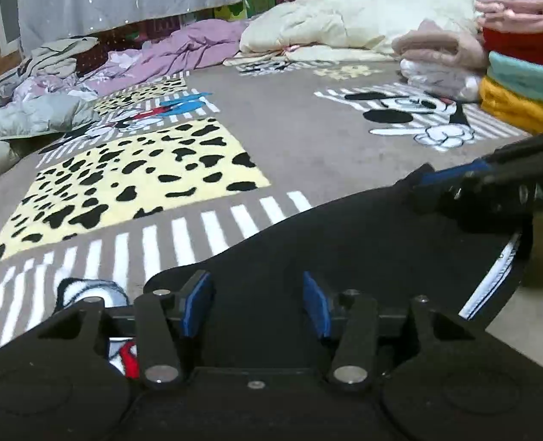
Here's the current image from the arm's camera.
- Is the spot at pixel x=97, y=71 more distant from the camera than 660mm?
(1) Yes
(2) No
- (1) Yes
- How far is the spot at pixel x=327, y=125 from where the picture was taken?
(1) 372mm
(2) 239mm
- (1) 372mm
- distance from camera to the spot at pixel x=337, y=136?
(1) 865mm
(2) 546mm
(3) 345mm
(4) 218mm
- (3) 345mm
